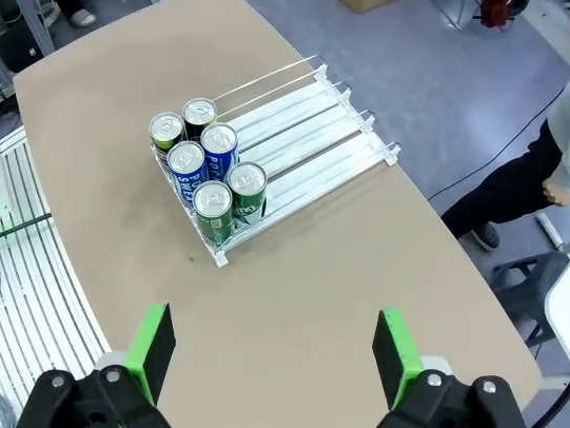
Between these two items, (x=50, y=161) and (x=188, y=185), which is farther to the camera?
(x=50, y=161)

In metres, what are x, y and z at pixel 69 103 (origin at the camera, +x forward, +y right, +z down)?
(0.686, -0.453, -0.232)

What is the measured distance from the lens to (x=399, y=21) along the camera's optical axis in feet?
7.066

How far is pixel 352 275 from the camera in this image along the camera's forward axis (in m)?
0.608

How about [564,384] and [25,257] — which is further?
[564,384]

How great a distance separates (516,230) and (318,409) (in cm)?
164.4

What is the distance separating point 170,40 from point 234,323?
620 millimetres

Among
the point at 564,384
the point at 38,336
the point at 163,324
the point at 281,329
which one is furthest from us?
the point at 564,384

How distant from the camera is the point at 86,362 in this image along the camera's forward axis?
63.1cm

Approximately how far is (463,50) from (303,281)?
2.246 metres

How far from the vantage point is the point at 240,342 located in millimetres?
554

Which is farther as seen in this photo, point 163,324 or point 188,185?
point 188,185

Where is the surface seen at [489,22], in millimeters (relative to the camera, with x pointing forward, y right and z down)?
(2003, 1348, -1234)

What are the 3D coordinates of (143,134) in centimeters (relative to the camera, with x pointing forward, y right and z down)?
(67.2, -26.6, -15.0)

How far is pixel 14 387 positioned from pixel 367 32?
2335 mm

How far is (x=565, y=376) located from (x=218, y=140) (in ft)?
3.319

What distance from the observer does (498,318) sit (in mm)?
601

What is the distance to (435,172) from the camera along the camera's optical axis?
1.769 m

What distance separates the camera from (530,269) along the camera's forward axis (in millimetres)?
1490

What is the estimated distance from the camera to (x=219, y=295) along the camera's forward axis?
577 mm

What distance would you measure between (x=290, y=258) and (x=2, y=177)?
729 millimetres

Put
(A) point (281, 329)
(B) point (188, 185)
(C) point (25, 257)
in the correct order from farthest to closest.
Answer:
(C) point (25, 257)
(A) point (281, 329)
(B) point (188, 185)

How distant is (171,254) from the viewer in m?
0.594
